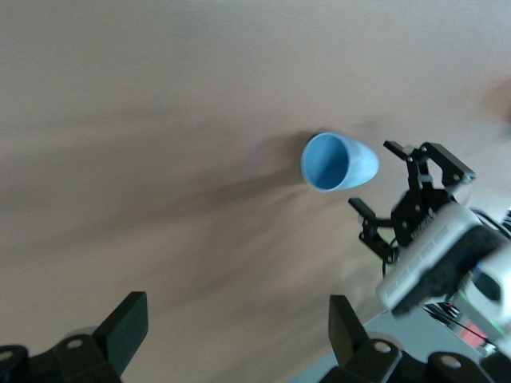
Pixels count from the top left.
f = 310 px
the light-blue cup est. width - 7.3 centimeters.
